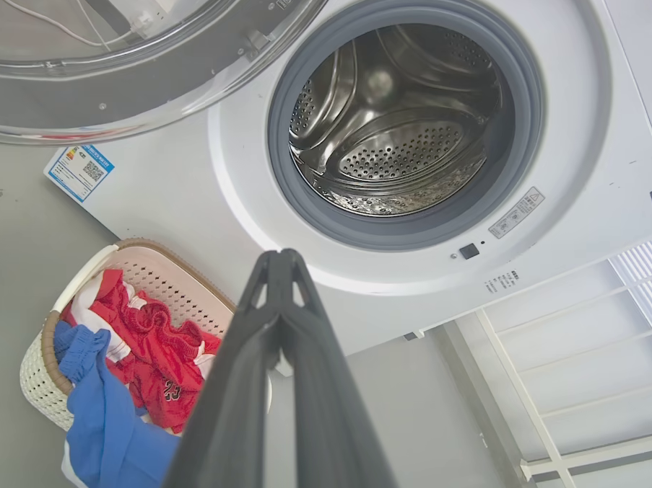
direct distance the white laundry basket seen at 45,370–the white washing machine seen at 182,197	28 centimetres
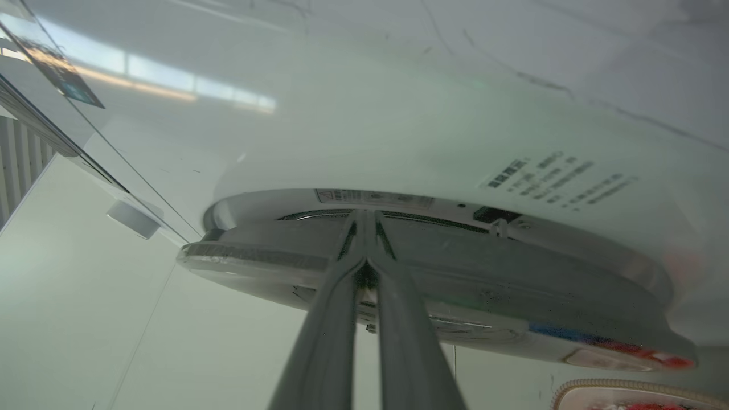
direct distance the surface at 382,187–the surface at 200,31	9 centimetres
